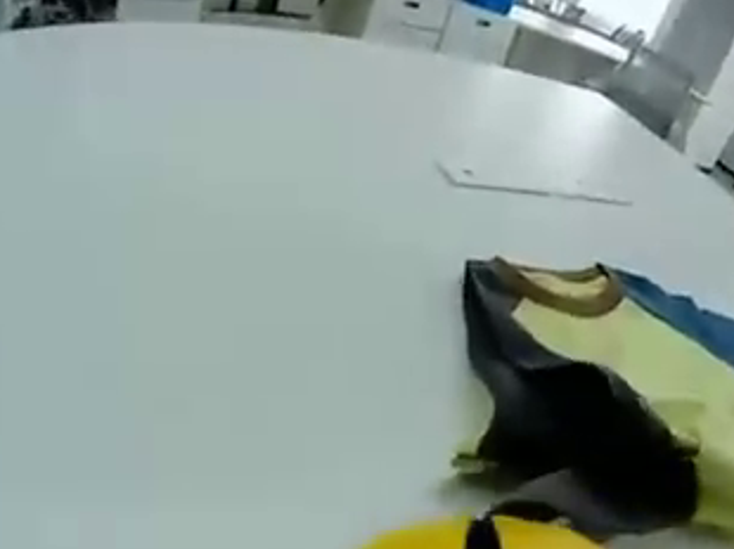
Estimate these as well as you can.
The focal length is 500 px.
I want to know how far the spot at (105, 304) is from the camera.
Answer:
around 30.2 centimeters
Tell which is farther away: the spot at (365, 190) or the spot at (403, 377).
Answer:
the spot at (365, 190)
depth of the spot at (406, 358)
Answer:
around 32.0 centimeters
